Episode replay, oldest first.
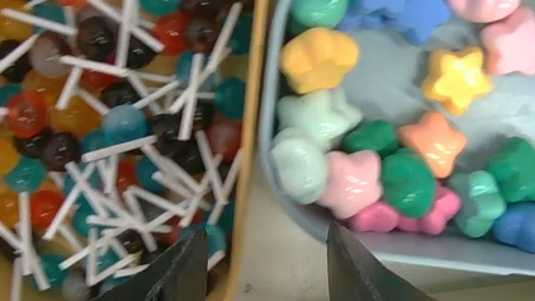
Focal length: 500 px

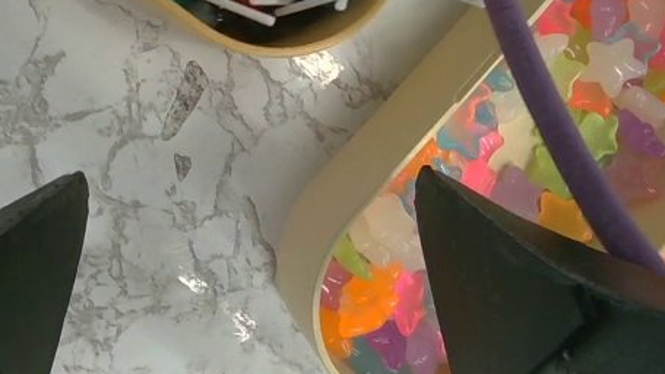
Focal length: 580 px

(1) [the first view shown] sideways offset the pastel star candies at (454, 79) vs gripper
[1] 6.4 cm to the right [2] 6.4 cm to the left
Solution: 1
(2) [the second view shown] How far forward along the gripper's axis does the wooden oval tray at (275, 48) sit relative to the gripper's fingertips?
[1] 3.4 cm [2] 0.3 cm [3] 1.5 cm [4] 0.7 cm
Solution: 1
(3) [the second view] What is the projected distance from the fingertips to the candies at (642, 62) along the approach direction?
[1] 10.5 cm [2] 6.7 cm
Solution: 2
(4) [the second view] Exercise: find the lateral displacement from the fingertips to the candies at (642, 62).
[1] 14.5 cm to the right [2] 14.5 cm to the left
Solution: 1
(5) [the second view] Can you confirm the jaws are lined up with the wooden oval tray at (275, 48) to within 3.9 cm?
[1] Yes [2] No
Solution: 1
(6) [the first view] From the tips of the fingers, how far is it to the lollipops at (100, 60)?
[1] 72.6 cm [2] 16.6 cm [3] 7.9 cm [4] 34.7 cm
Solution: 3
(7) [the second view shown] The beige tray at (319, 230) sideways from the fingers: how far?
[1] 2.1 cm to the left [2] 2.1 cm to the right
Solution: 2
